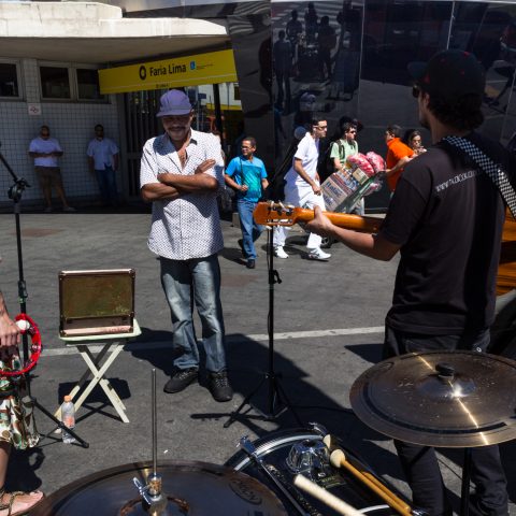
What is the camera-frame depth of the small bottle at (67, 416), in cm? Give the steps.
Opposite edges: (67, 395), (69, 443)
True size across the line of sight: about 30.9 cm
Apparent size = sqrt((69 - 67)^2 + (443 - 395)^2) = 48 px
Focal length: about 590 px
Distance = focal length * true size / apparent size = 590 * 30.9 / 48 = 379.8 cm
